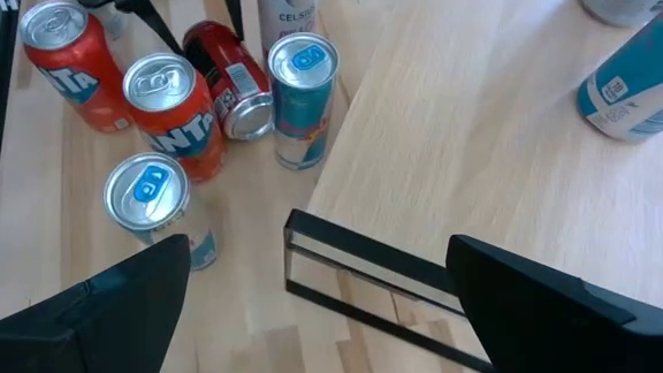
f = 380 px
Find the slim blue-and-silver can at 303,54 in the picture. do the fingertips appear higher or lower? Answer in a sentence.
The fingertips are lower in the picture.

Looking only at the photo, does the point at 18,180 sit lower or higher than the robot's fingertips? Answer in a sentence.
In the photo, the point at 18,180 appears higher than the robot's fingertips.

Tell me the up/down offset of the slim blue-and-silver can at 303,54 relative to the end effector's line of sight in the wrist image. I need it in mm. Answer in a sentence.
That's 52 millimetres up, gripper frame.

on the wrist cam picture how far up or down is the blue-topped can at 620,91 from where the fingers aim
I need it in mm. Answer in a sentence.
Shift 34 millimetres up to line up.

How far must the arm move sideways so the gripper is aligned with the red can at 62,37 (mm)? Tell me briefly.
About 195 millimetres to the left, I think.

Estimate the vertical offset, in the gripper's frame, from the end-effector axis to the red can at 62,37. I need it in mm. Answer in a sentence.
Nudge it 66 millimetres up.

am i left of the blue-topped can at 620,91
yes

